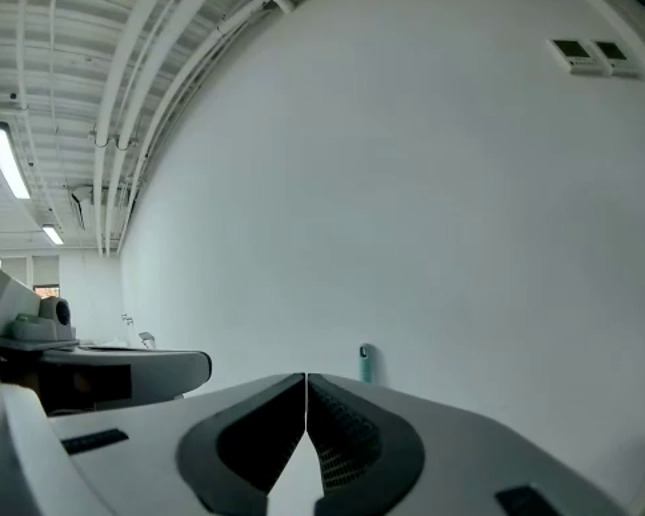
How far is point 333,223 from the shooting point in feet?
1.30

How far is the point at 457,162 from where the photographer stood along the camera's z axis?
0.27m

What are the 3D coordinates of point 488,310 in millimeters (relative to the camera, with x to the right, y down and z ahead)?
(244, 72, 245)

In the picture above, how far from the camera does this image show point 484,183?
0.831 ft

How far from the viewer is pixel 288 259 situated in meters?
0.46

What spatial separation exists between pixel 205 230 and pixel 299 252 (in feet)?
1.59

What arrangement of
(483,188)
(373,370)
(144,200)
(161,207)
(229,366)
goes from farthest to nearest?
(144,200), (161,207), (229,366), (373,370), (483,188)

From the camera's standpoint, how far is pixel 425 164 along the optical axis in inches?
11.90

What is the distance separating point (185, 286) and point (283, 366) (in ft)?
2.16

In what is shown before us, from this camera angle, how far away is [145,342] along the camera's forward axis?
4.413 ft

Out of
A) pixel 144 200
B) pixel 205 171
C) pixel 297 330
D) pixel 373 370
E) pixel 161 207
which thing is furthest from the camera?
pixel 144 200

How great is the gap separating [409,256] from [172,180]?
51.52 inches

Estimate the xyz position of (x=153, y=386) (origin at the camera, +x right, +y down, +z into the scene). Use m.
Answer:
(-0.089, 0.068, 0.075)

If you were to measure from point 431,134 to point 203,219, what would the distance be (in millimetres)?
780

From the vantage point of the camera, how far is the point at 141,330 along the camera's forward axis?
1.58 meters

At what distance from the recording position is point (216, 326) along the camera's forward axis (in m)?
0.65

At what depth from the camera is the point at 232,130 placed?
63.4cm

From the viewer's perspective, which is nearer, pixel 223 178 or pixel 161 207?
pixel 223 178

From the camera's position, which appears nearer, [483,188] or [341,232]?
[483,188]

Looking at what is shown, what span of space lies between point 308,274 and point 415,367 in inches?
10.67

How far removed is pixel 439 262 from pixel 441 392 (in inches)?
8.50

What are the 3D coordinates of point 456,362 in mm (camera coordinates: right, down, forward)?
(212, 159, 262)

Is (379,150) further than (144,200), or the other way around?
(144,200)
